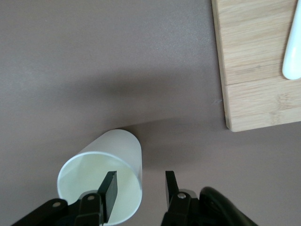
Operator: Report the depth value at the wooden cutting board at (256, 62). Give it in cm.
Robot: 18.6cm
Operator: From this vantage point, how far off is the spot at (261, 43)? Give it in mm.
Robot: 181mm
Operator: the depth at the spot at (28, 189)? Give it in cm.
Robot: 25.9cm
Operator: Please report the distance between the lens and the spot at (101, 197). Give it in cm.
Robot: 12.2cm
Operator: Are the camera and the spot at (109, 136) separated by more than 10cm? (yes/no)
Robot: yes
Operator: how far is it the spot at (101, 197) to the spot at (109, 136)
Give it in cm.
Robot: 8.0cm
